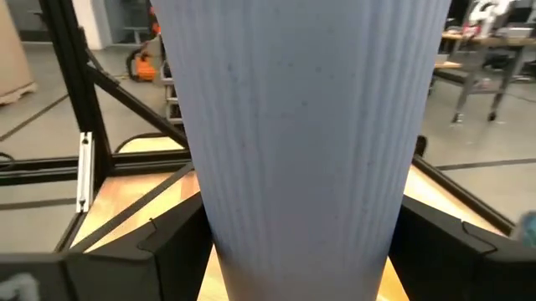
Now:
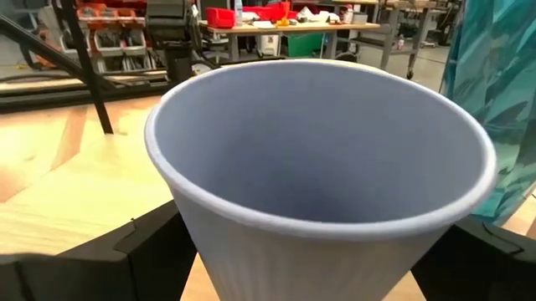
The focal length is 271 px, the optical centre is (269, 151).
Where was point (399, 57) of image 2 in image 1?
[481, 96]
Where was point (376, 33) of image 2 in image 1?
[456, 70]
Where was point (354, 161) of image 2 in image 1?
out of view
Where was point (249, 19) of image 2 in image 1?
hidden
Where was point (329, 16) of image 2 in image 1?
hidden
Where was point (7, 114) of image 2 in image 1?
[141, 174]
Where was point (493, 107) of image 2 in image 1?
out of view
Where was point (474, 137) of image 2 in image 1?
out of view
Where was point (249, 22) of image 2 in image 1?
hidden
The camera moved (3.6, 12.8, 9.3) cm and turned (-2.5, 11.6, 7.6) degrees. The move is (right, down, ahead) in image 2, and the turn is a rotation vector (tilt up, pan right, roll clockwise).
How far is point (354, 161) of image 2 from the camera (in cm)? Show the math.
Same point in image 1: out of view, so can't triangulate
Estimated depth: about 10.7 cm
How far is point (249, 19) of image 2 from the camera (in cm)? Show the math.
Same point in image 1: hidden, so can't triangulate
Estimated depth: about 224.8 cm
